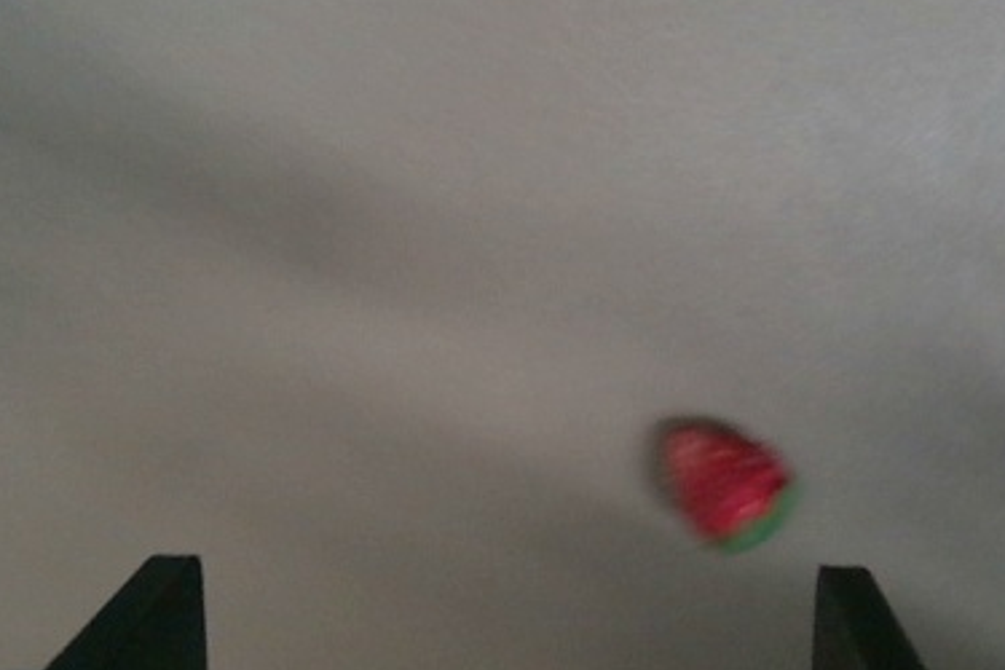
longest side of the small red strawberry: 0.042 m
grip width for the small red strawberry: 0.029 m
the small red strawberry observed depth: 0.292 m
